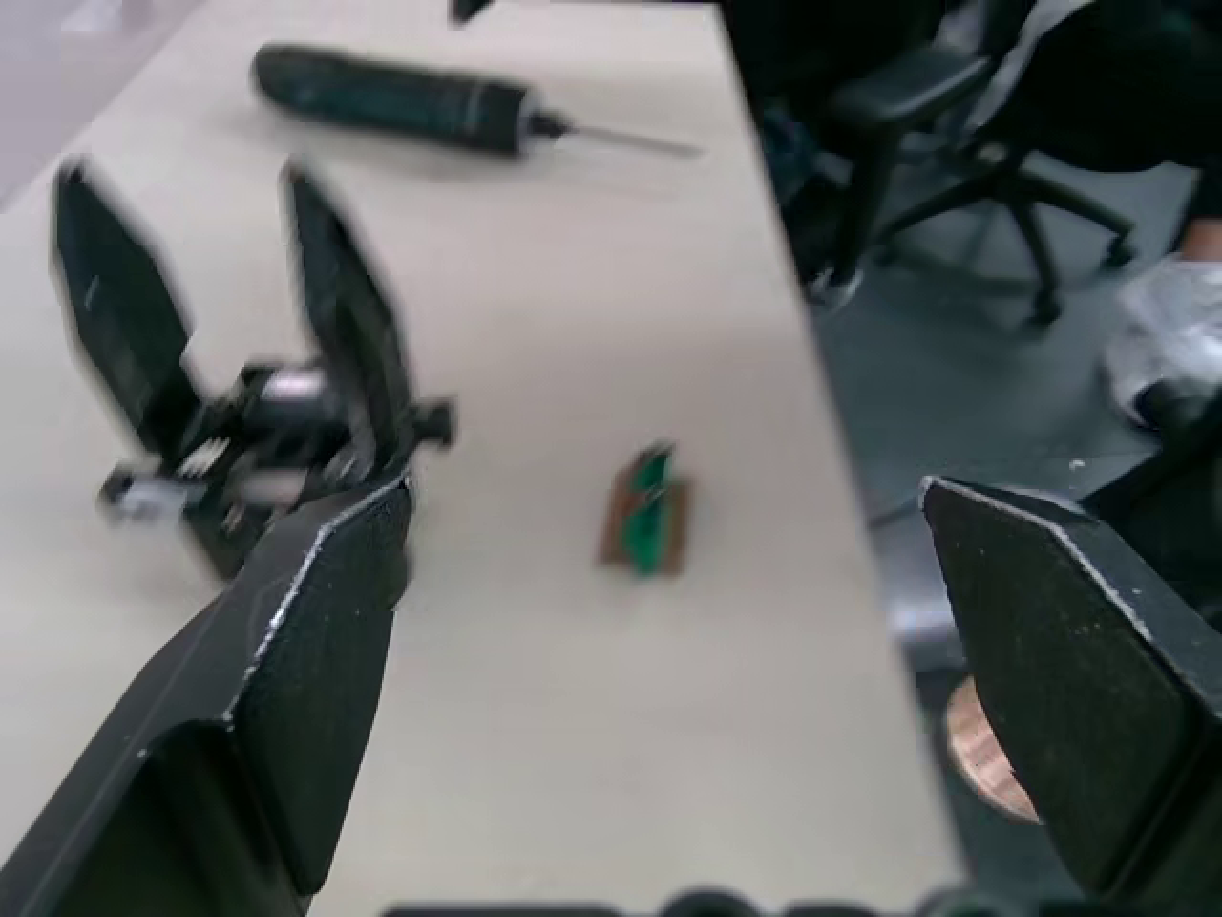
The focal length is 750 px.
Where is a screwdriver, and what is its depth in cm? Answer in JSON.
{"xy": [455, 109], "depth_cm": 41.6}
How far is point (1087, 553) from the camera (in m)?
0.071
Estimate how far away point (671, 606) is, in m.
0.244
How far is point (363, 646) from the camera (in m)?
0.081
